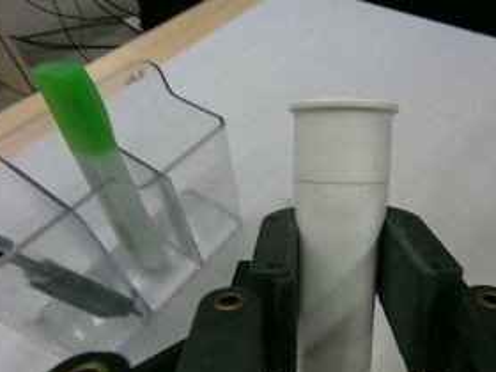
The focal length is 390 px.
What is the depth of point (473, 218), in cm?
26.9
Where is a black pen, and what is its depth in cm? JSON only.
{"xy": [45, 273], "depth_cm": 14.8}
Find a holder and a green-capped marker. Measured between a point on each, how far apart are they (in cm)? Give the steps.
Holder: pixel (199, 149), depth ≈ 18.8 cm
Green-capped marker: pixel (84, 133), depth ≈ 17.9 cm
Gap in the image plane ≈ 5.2 cm
Depth gap = 18.8 - 17.9 = 0.9 cm
Total distance = √(gap in the image plane² + depth gap²) = √(5.2² + 0.9²) = 5.3 cm
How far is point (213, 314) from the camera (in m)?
0.067
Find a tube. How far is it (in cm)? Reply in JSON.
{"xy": [342, 178], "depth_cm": 8.0}
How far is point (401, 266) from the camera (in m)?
0.082
